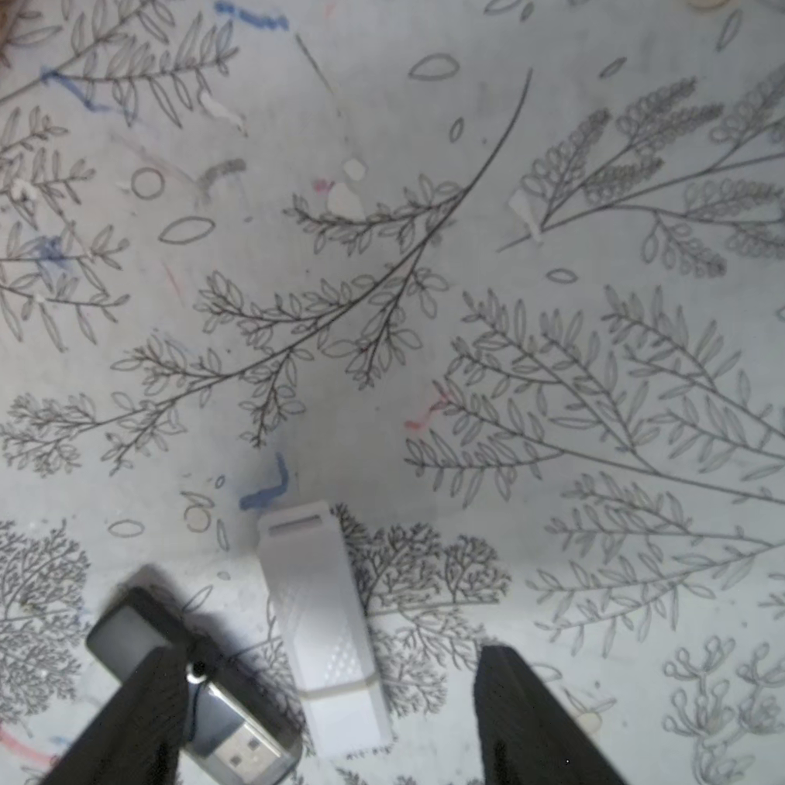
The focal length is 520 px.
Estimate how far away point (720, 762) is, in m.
0.12
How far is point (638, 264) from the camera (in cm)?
10.3
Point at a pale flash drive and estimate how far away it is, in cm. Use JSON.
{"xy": [330, 602], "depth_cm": 10.8}
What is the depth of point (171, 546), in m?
0.12
